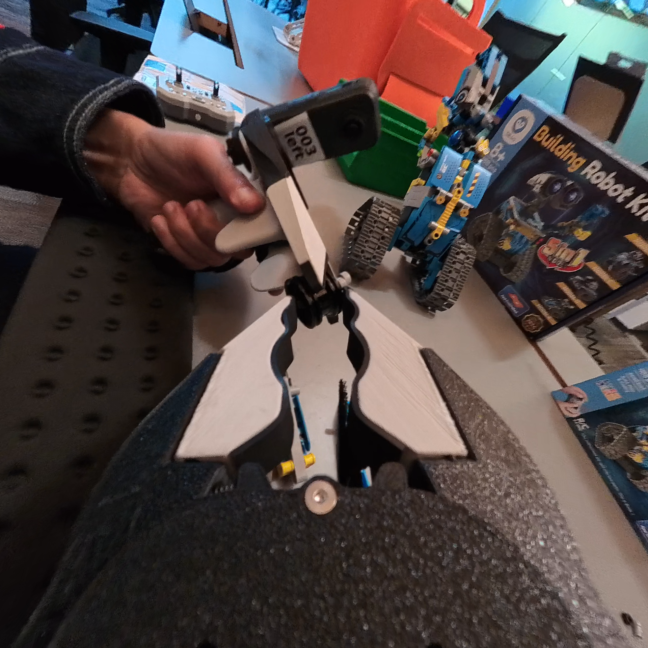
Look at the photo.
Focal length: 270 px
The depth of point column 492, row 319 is 43.8 cm.
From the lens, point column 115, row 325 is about 18.0 cm away.
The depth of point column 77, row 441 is 14.0 cm.
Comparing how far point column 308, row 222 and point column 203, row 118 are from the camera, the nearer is point column 308, row 222.
